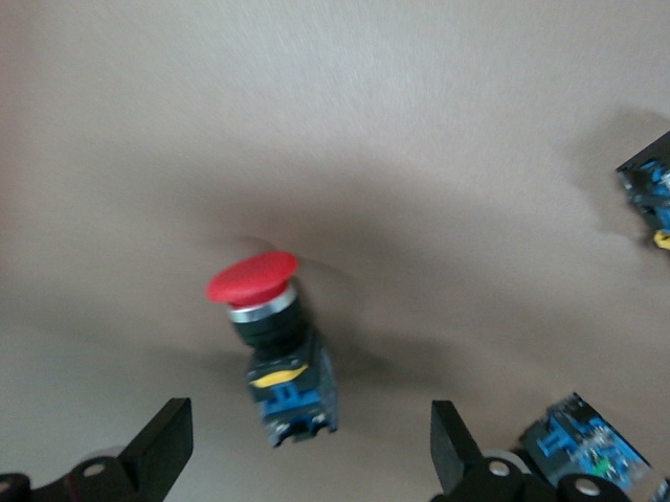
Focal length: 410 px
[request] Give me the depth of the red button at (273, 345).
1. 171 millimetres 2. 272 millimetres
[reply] 1. 171 millimetres
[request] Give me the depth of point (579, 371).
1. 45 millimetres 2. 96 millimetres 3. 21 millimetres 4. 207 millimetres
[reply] 4. 207 millimetres
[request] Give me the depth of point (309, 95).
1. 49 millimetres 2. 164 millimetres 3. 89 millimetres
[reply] 2. 164 millimetres
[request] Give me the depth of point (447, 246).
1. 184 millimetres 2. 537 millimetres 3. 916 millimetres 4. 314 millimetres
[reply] 1. 184 millimetres
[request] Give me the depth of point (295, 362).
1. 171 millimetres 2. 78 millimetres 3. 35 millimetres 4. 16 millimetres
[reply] 1. 171 millimetres
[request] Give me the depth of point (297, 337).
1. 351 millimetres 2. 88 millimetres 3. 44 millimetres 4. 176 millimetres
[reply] 4. 176 millimetres
